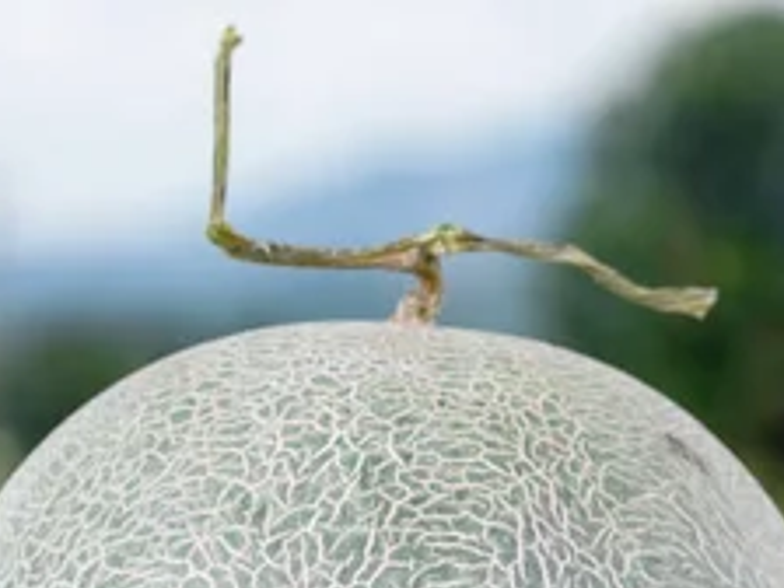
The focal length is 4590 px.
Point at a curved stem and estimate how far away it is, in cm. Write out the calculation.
Pixel: (411, 246)
Endpoints: (215, 180), (701, 316)
Size in pixels = √((701 - 215)² + (316 - 180)²) = 505 px
True size ≈ 8.2 cm
Depth = focal length × true size / size in pixels = 4590 × 8.2 / 505 = 74.5 cm
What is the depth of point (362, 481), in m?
0.695
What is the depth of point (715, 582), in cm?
70.4
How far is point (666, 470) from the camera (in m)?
0.716
